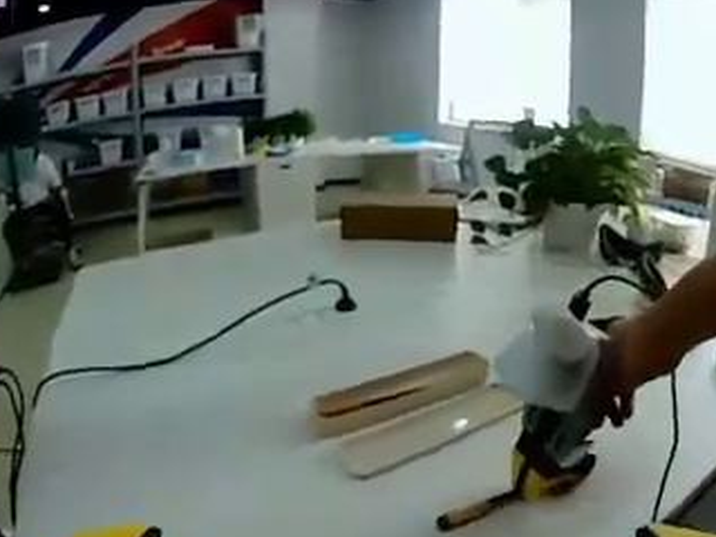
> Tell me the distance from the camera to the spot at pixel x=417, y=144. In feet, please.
12.8 ft.
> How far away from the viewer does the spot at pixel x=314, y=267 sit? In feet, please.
3.4 ft.
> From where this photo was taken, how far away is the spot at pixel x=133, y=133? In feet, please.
17.2 ft.
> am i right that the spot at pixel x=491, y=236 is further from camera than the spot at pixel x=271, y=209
No.
